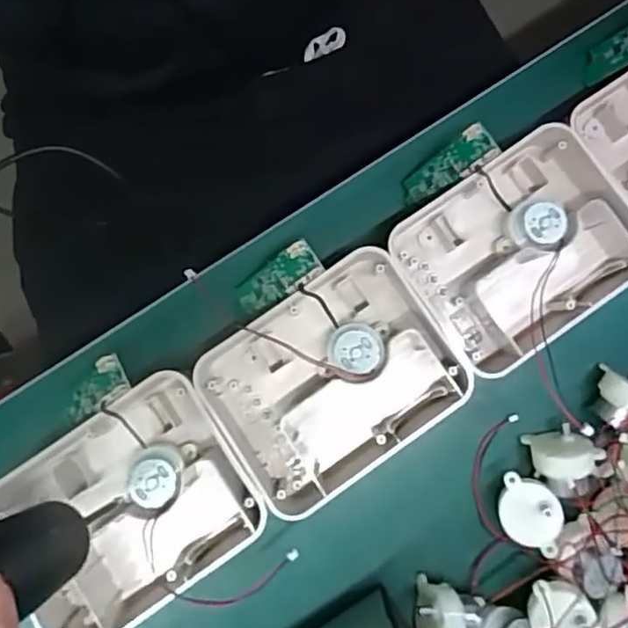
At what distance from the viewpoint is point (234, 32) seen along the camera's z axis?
1.279ft

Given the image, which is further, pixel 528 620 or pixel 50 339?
pixel 50 339

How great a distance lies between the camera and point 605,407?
1.221 ft

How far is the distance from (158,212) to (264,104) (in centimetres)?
11.9

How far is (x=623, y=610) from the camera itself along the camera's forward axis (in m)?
0.355

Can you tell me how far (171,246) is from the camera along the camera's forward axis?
19.64 inches

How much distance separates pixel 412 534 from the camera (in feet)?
1.285

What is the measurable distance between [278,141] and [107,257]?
16.1cm

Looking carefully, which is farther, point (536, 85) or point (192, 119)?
point (192, 119)

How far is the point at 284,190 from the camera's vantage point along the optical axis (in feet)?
1.589

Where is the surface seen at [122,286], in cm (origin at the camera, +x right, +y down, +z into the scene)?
(-15.0, -2.4, 49.4)

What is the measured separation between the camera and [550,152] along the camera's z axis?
1.240 feet

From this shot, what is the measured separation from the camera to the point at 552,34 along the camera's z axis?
99.4 centimetres

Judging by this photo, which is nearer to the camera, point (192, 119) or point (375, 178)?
point (375, 178)

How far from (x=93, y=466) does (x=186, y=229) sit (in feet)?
0.649

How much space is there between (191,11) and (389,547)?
337 millimetres

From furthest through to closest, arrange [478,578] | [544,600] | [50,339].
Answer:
[50,339]
[478,578]
[544,600]

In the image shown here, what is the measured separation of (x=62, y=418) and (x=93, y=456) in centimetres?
2.9

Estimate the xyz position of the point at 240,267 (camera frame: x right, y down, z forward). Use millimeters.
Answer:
(-46, -31, 396)

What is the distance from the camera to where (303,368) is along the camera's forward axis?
37.9 centimetres

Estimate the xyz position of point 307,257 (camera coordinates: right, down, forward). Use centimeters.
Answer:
(-0.4, -3.3, 35.0)

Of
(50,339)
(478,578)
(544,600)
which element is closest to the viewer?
(544,600)

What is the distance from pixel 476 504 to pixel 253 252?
197 millimetres
